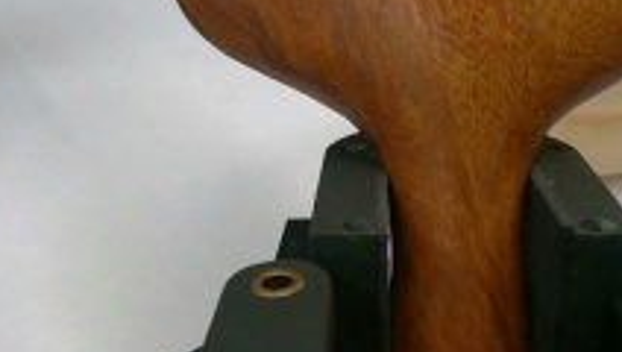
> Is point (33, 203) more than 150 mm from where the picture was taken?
yep
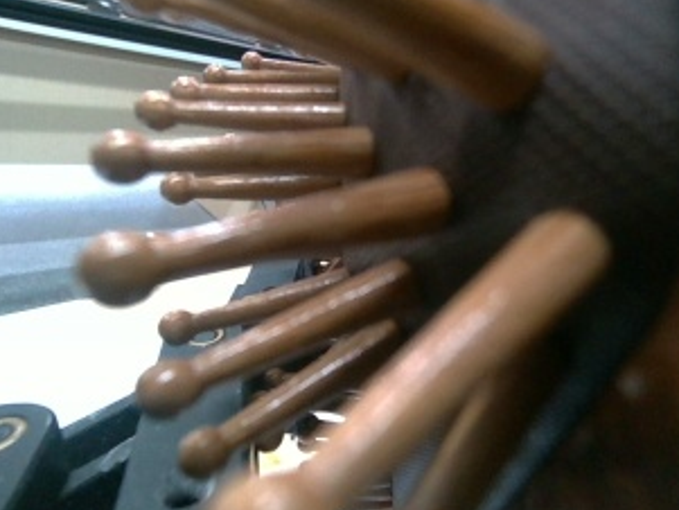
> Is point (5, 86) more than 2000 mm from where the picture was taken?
nope
